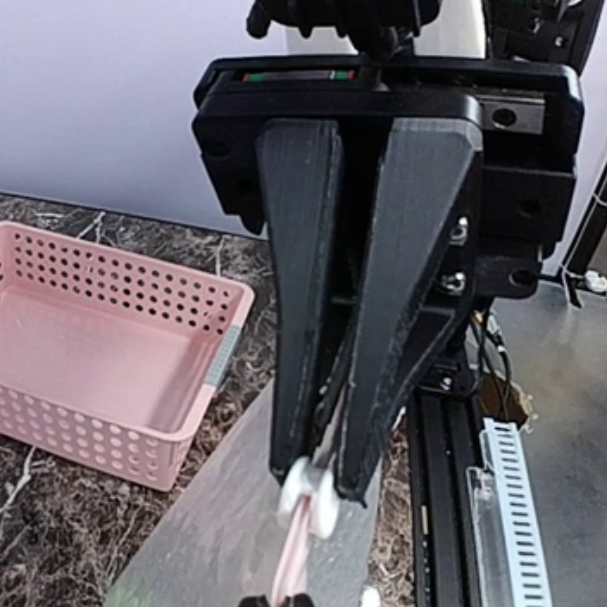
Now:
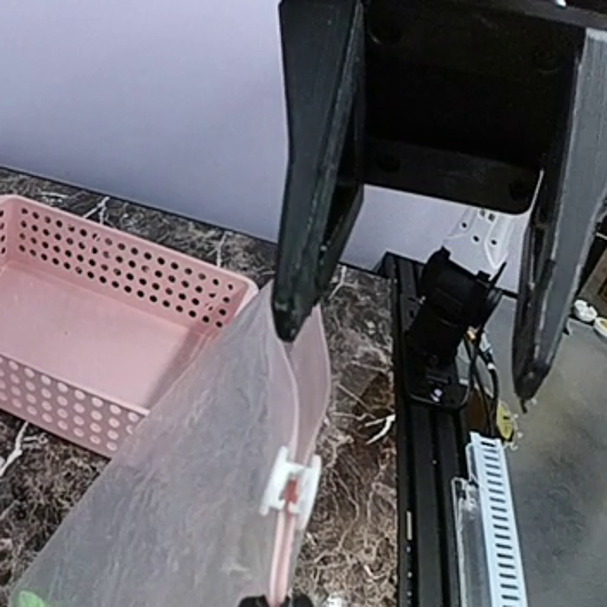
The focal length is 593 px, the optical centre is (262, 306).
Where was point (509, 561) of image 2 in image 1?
[529, 548]
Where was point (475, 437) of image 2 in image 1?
[488, 423]
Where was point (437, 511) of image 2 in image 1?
[452, 503]
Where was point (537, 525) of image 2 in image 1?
[557, 508]
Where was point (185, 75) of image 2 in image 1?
[168, 82]
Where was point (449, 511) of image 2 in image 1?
[465, 502]
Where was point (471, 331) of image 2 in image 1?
[478, 314]
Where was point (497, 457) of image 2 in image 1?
[512, 442]
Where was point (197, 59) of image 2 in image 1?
[178, 66]
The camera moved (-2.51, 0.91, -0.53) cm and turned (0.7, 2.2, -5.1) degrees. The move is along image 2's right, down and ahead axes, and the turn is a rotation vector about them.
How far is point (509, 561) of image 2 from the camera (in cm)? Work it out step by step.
Match in image 1: (529, 548)
Lens distortion: too large to triangulate
Estimated depth: about 47.3 cm
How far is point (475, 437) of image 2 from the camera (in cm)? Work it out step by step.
Match in image 1: (488, 423)
Lens distortion: too large to triangulate
Estimated depth: about 59.5 cm
